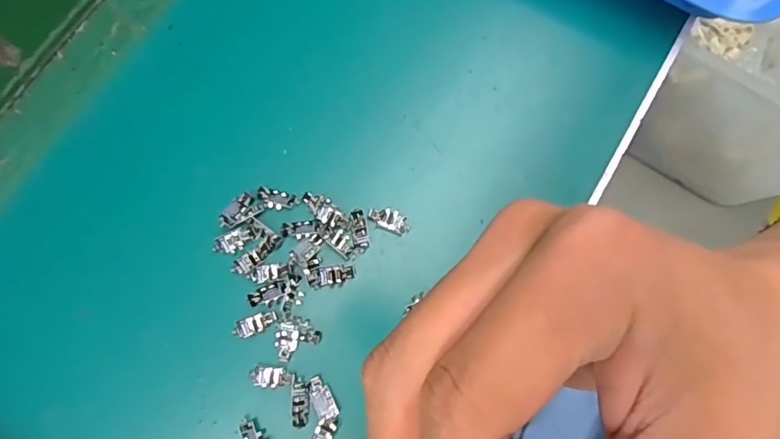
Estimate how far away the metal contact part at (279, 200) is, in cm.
31.5
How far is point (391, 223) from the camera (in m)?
0.312
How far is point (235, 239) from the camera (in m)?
0.304
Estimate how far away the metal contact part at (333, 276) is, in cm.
30.5
